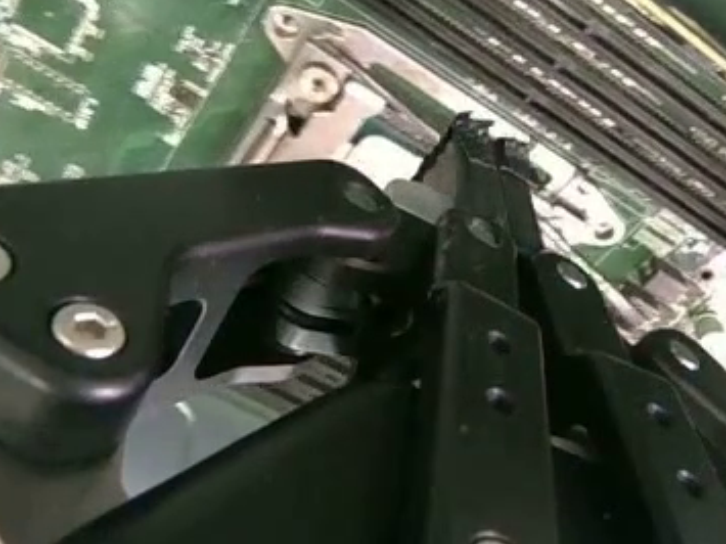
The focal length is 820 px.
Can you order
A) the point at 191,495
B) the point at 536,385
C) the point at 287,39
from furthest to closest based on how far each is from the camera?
1. the point at 287,39
2. the point at 536,385
3. the point at 191,495

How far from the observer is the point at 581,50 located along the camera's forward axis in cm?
17.4

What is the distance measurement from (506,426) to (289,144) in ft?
0.41

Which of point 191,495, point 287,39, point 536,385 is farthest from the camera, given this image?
point 287,39

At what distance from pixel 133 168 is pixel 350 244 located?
0.12 meters

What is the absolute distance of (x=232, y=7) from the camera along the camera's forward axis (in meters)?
0.18

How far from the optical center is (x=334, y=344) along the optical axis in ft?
0.36

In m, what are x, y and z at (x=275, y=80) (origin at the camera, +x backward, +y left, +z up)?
(-0.186, 0.020, 0.044)

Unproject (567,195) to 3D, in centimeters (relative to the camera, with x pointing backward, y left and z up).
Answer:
(-19.7, -5.0, 1.9)

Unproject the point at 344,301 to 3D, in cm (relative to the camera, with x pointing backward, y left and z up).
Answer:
(-11.0, 0.2, -0.4)

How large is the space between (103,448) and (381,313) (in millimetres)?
48

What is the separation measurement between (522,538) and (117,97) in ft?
0.53

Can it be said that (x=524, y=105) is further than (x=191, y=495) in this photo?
Yes

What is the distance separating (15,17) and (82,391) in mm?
148

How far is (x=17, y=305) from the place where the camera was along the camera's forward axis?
0.233 feet

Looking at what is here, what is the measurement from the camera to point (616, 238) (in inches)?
8.02

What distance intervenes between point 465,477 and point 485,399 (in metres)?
0.01

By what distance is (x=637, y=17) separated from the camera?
0.17 m

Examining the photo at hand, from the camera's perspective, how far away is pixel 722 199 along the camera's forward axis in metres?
0.19

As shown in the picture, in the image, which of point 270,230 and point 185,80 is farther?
point 185,80

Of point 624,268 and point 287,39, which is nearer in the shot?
point 287,39

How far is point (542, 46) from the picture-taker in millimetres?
172

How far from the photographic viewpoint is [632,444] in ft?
0.28
